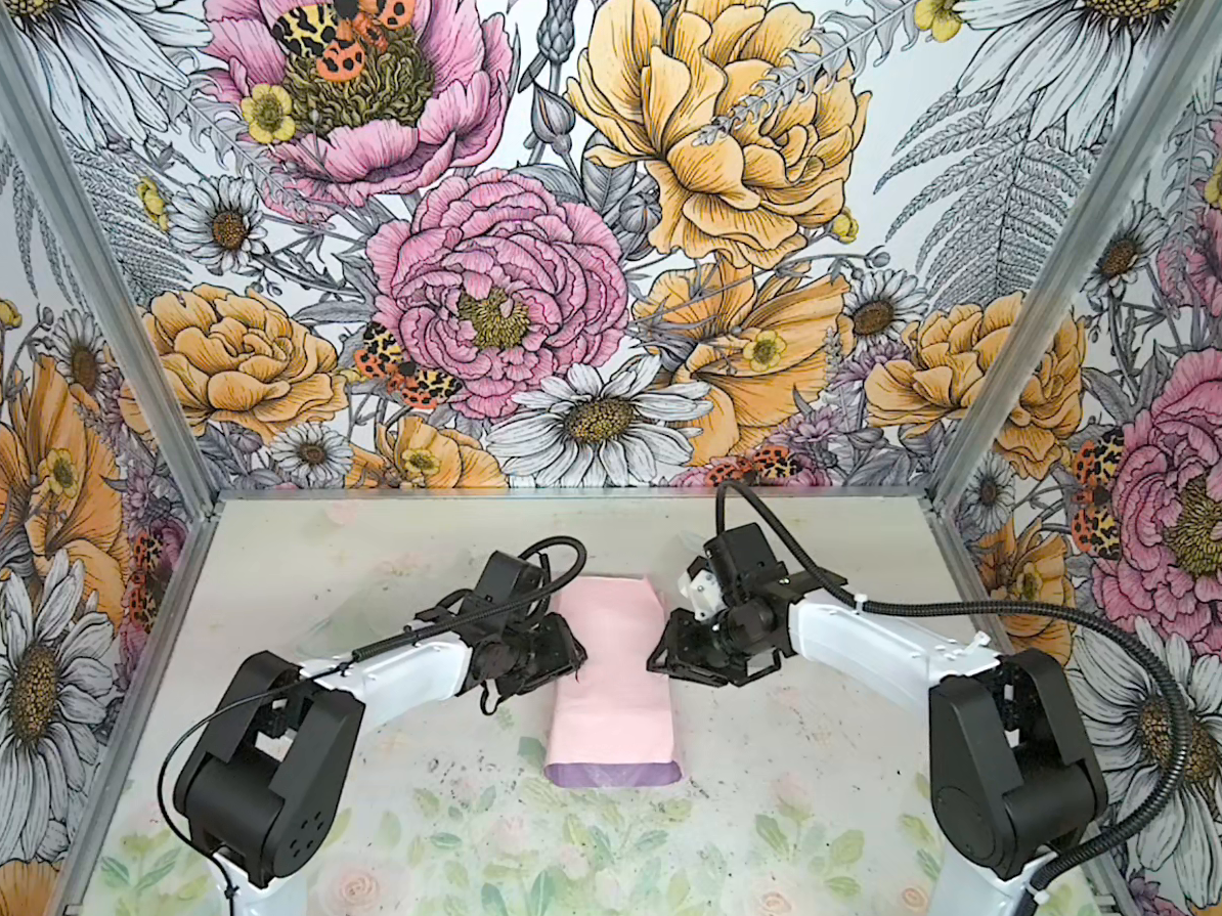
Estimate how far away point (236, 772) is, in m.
0.516
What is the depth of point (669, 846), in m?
0.883
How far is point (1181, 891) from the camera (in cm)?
82.3
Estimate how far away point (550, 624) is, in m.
0.877
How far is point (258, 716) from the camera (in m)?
0.524
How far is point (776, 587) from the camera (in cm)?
71.7
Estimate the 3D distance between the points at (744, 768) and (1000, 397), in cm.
66.5
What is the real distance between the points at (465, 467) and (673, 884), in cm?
70.3
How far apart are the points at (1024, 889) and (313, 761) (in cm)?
50.2
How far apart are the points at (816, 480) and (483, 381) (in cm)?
57.9
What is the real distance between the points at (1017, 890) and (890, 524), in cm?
78.2
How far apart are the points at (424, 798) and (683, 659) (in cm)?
34.8
